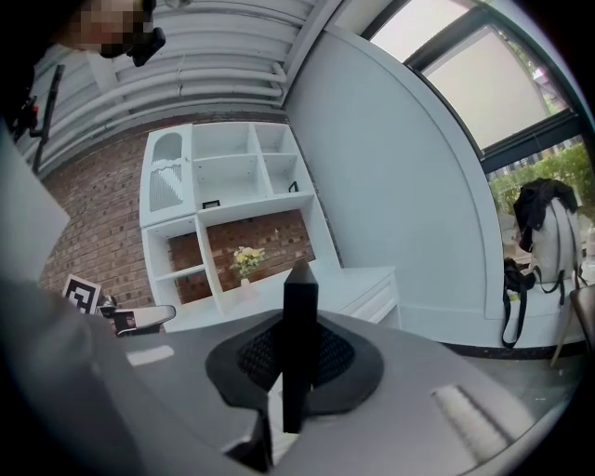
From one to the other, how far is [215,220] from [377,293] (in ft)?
2.916

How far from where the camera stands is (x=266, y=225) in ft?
3.367

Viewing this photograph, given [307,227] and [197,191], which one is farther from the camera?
[307,227]

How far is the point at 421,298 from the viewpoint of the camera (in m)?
0.633

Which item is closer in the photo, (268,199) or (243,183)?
(268,199)

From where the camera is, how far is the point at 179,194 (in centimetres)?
54.4

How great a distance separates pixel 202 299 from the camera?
694 mm

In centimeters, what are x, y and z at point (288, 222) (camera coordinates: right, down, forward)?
(-7.3, -11.9, 110.7)

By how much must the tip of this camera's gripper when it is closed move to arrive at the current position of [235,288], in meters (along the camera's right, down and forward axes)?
(-0.369, 0.256, 0.672)

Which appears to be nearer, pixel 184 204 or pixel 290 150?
pixel 184 204

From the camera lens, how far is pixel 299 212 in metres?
1.170

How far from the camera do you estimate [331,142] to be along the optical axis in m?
0.956

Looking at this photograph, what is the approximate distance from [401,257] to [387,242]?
0.129 m

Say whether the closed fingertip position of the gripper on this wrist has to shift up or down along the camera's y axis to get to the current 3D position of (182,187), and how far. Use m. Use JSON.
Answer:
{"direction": "up", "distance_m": 0.299}

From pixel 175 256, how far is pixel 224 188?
55.8 cm

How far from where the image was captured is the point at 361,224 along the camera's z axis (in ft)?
3.051

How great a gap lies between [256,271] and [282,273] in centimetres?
18.6

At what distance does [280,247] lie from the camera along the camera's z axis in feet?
3.404

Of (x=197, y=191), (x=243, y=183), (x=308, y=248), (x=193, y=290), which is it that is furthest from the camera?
(x=308, y=248)

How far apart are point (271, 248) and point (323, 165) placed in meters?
0.808

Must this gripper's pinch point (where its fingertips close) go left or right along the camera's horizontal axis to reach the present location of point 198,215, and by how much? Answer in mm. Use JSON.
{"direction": "left", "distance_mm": 475}

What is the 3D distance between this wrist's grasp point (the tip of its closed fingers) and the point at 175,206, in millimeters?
727

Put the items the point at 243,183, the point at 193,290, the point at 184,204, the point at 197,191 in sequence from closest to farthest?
the point at 184,204 → the point at 197,191 → the point at 193,290 → the point at 243,183

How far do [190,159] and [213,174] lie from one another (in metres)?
0.193

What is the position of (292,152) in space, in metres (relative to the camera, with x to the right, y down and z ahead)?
(-0.039, -0.623, 0.925)

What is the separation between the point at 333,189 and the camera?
3.529 ft

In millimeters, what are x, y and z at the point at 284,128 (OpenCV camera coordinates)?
(-100, -845, 923)
